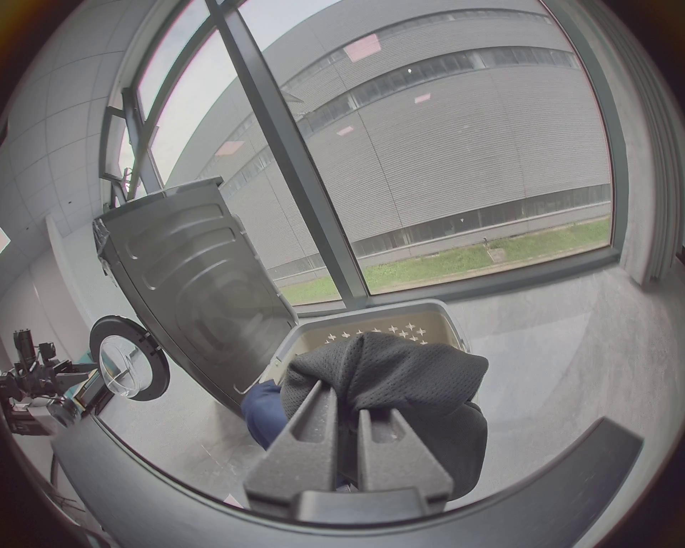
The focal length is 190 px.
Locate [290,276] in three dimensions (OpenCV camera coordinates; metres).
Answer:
(-0.344, 0.020, 1.192)

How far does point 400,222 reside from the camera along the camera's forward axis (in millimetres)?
781

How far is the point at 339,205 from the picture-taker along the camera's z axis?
0.833 metres

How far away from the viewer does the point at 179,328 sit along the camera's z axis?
1.151 feet

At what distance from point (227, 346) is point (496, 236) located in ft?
3.565

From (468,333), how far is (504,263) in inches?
15.86

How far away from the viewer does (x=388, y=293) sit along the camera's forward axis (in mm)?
968

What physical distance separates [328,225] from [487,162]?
2.317 ft

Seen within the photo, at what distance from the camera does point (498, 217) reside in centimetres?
61.8

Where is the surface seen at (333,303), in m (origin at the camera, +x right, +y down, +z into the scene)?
(-0.062, 0.190, 1.153)

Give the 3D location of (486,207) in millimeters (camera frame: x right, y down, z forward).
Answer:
(591, -271, 617)

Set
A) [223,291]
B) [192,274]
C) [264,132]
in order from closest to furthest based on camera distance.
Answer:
1. [192,274]
2. [223,291]
3. [264,132]

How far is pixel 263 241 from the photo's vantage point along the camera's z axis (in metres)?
1.109

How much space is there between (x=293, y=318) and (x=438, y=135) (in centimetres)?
89.5

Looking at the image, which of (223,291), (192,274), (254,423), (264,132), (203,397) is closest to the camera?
(254,423)

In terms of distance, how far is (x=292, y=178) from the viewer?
67.3 centimetres

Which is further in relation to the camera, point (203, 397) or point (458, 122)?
point (203, 397)

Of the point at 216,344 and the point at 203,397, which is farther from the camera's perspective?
the point at 203,397

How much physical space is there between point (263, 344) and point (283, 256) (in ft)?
2.184

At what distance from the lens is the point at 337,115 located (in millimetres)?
608

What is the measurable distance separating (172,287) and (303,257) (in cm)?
75.1

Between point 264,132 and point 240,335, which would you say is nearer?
point 240,335

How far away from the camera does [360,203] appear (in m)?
0.796
